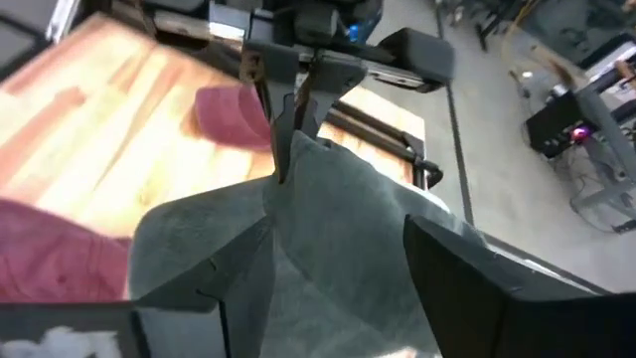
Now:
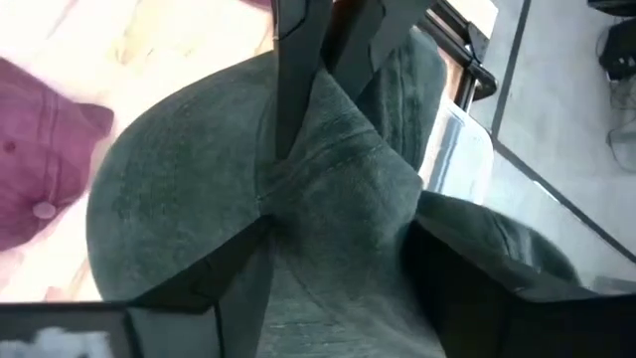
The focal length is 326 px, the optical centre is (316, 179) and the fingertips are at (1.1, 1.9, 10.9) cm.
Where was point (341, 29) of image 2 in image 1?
[301, 111]
